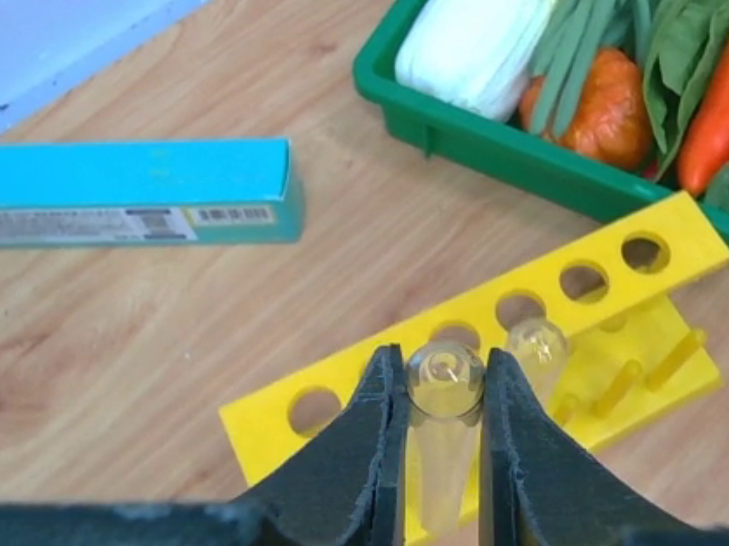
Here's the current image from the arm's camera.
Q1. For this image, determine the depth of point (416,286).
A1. 42.7 centimetres, roughly.

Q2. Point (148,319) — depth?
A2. 43.4 centimetres or so.

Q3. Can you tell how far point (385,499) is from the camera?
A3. Somewhere near 8.2 centimetres.

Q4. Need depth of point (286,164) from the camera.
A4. Depth: 41.4 centimetres.

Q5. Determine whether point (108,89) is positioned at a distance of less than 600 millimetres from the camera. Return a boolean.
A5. true

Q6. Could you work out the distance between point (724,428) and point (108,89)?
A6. I get 42.8 centimetres.

